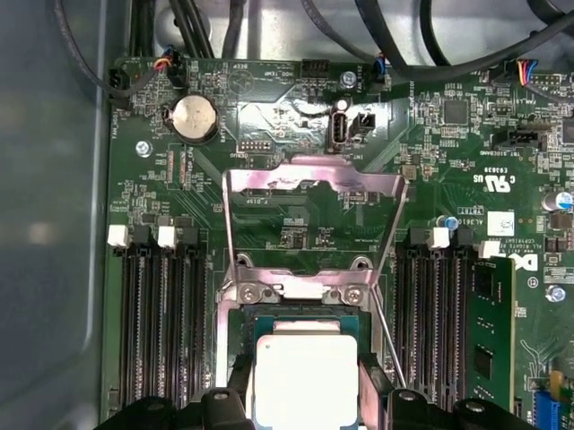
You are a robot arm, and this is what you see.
Could you estimate how far the motherboard located at <287, 116> is from the camera (millimetres)? Number only. 167
Could you estimate how far the spot at pixel <48, 262> is from the camera (millimetres)? Number only. 128
Could you estimate how far the spot at pixel <129, 229> is from the camera (millimetres)? Number only. 153
Could you estimate how far the spot at pixel <265, 224> is from the camera (millimetres)? Number only. 165
Could you estimate how far the spot at pixel <89, 14> is from the camera (millimetres)? Number only. 148
Could you estimate how far the spot at pixel <257, 249> is from the camera (millimetres)? Number only. 165
In this image, which is closer: the spot at pixel <384, 408> or the spot at pixel <289, 142>? spot at pixel <384, 408>
